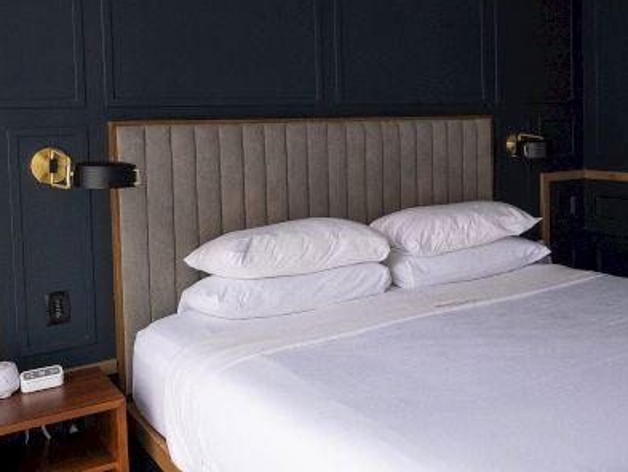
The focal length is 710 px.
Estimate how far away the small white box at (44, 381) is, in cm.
230.3
